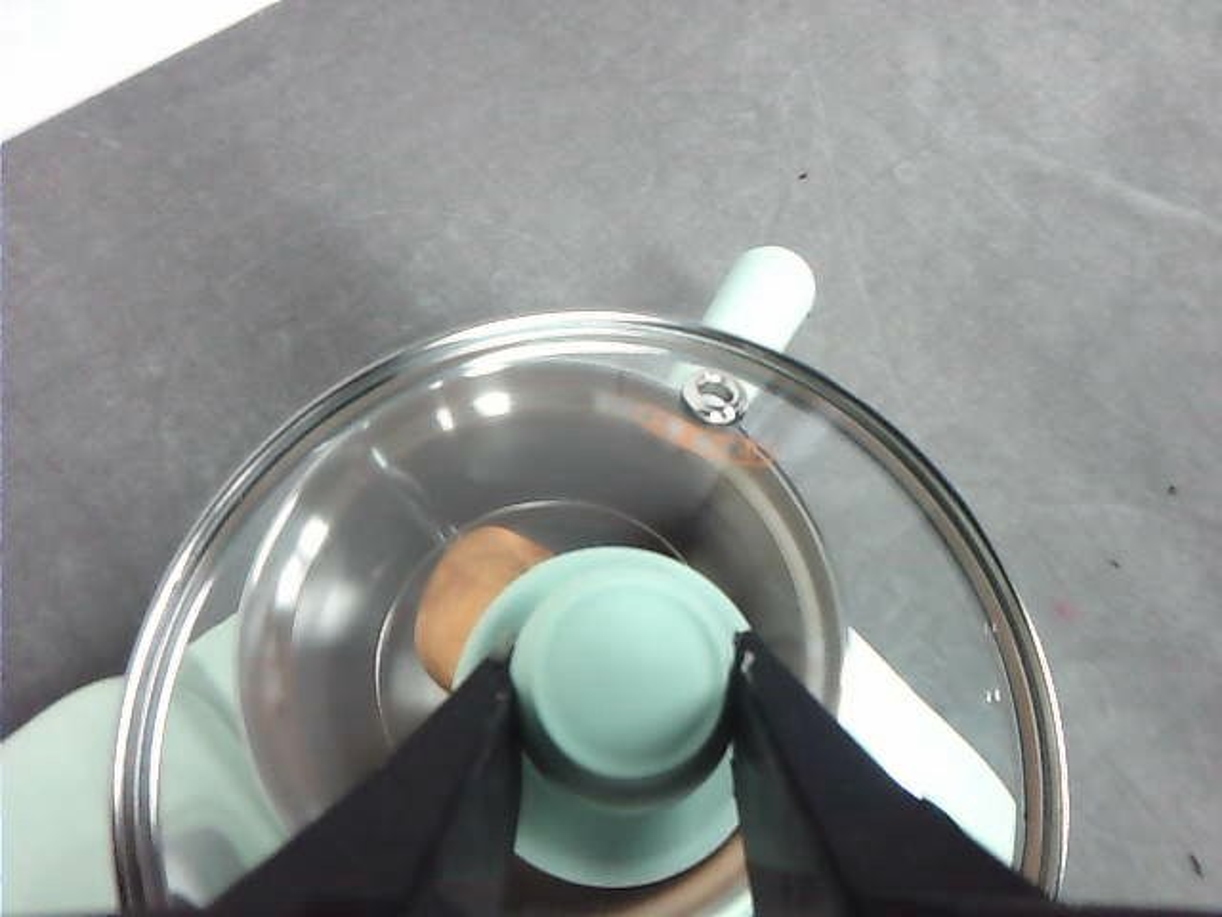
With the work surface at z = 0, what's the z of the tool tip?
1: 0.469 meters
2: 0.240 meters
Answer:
2: 0.240 meters
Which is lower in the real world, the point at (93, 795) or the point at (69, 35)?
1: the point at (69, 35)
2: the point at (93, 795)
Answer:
1: the point at (69, 35)
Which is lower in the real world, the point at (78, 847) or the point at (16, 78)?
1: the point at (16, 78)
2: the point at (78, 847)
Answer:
1: the point at (16, 78)
